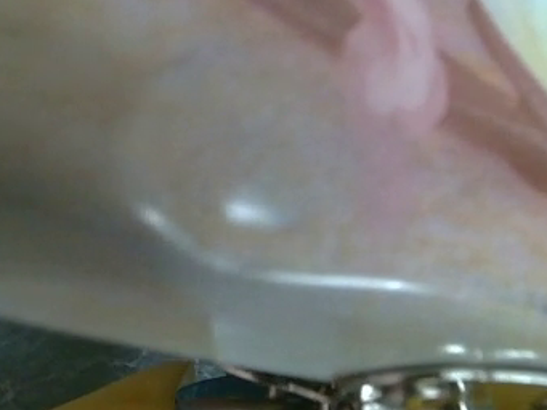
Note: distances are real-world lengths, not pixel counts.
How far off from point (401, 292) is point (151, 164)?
1.7 centimetres

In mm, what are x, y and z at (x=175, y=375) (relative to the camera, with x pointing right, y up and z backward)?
(-14, -24, -89)

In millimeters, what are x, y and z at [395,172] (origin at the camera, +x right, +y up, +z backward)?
(8, 2, -41)

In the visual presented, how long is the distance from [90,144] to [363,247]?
0.057 feet

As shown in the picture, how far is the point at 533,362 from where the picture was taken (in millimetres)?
45

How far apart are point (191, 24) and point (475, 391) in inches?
1.26

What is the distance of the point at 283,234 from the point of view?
38mm

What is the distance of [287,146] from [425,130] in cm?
1.1

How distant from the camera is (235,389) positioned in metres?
0.051

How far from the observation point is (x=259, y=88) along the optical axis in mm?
39

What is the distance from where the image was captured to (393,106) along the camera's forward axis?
43 mm

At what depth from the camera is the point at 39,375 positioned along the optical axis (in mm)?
107

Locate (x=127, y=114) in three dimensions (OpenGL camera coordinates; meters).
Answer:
(-0.008, 0.005, -0.036)

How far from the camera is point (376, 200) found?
0.040 metres

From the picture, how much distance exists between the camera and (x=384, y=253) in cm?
3.9

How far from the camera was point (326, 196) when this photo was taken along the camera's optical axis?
0.127 feet
